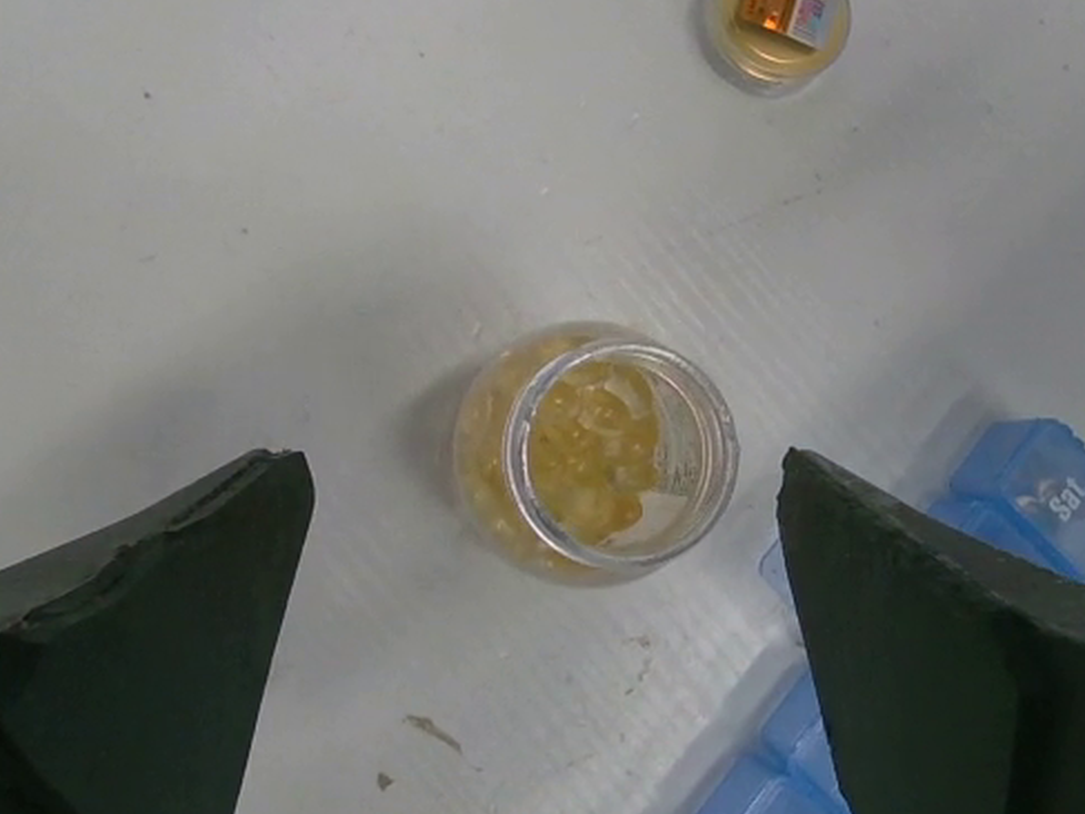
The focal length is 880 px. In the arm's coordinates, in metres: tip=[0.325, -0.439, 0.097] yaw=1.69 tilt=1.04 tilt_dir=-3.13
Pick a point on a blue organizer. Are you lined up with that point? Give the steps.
Blue organizer: pixel (1032, 492)
Spot straight below the gripper: (537, 468)
Gap right in the image ≈ 0.138 m
Gap up in the image ≈ -0.002 m
Image right, in the arm's axes = (cos(yaw), sin(yaw)) = (cos(1.69), sin(1.69)) = (-0.119, 0.993)
Image up, in the arm's axes = (-sin(yaw), cos(yaw)) = (-0.993, -0.119)
Move = gap right · image right + gap up · image up = 0.138 · (-0.119, 0.993) + (-0.002) · (-0.993, -0.119) = (-0.014, 0.137) m
Goal = tip + move = (0.325, -0.439) + (-0.014, 0.137) = (0.311, -0.302) m
Length of the move = √((-0.014)² + 0.137²) = 0.138 m
Lined up (within 0.02 m)? 0.138 ≥ 0.02, so no
